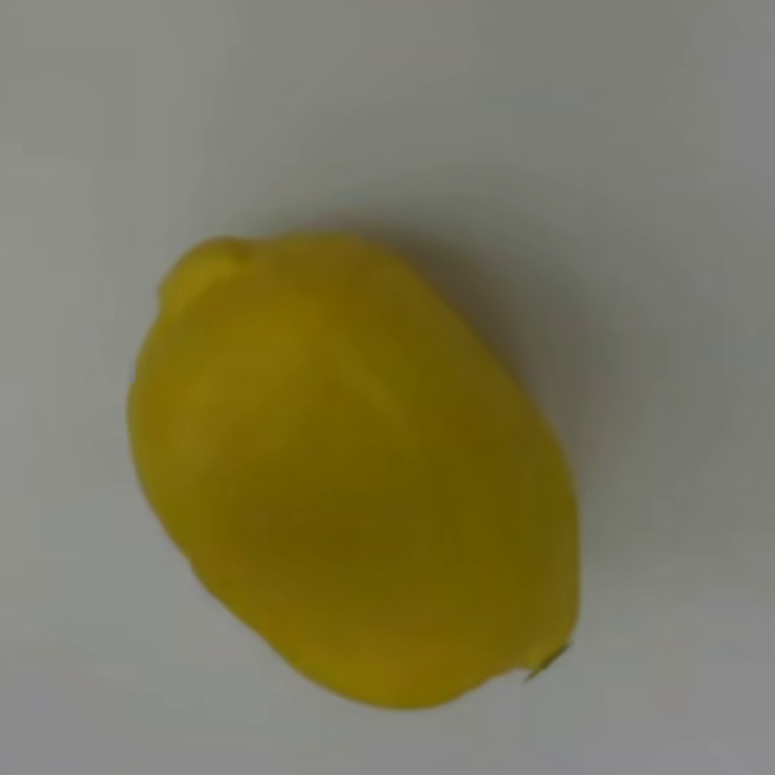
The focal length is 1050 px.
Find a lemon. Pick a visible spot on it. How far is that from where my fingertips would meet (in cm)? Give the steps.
Where the fingertips would meet: at (398, 632), depth: about 12.0 cm
Lemon: at (351, 469), depth: about 16.5 cm
Forward = object depth - fingertip depth = 16.5 - 12.0 = 4.5 cm
Right of the fingertips: about -0.6 cm
Down from the fingertips: about -1.4 cm
Total distance = sqrt(forward^2 + right^2 + down^2) = sqrt(4.5^2 + (-0.6)^2 + (-1.4)^2) = 4.8 cm
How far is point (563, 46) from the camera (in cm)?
19.8
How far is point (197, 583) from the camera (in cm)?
22.4
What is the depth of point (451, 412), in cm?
17.3
